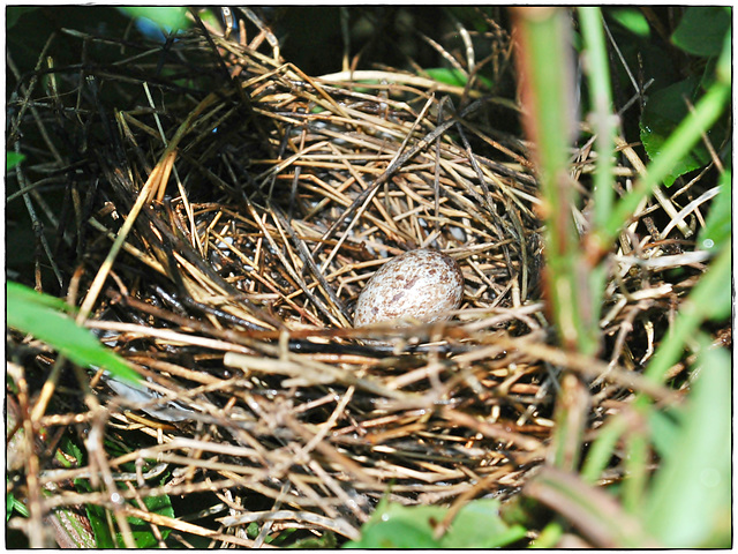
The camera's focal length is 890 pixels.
the speckled egg at column 412, row 289 how wide
around 1.5 cm
i need the depth for the speckled egg at column 412, row 289
around 18.6 cm
Need to know how long the speckled egg at column 412, row 289 is before moving on.
around 2.3 cm
